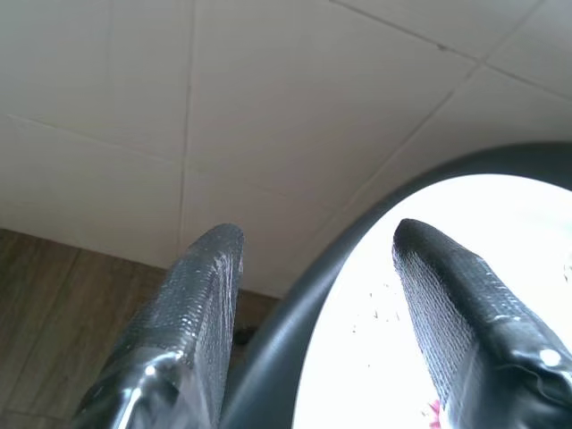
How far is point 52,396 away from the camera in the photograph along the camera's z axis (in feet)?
1.93

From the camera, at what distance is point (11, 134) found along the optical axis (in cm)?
40.1

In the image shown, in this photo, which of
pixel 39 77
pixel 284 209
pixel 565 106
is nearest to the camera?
pixel 565 106

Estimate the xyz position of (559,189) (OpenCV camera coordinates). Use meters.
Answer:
(0.131, -0.010, 0.173)

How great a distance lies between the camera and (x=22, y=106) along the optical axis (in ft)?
1.17

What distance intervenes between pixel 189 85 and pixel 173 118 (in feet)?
0.17

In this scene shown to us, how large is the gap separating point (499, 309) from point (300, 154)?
0.955ft

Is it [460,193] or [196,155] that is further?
[196,155]

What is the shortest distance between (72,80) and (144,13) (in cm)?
11.4

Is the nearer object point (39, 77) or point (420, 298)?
point (420, 298)

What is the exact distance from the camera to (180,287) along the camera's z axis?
0.07m

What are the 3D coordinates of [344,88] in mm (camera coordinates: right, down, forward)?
(43, -89, 265)

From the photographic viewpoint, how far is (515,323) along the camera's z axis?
0.193 ft

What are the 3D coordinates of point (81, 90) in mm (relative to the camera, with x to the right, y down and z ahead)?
(-181, -106, 319)

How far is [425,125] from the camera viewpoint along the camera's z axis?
0.28 meters

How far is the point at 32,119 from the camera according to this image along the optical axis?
370 millimetres

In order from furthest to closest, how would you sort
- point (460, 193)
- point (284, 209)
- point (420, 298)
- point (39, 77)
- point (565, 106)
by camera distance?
point (284, 209)
point (39, 77)
point (565, 106)
point (460, 193)
point (420, 298)

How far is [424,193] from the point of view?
17.7 cm

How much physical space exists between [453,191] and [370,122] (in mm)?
126

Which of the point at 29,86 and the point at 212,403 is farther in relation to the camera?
the point at 29,86

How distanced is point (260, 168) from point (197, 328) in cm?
32.0

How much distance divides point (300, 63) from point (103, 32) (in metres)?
0.14

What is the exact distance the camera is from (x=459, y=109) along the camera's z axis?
0.865ft
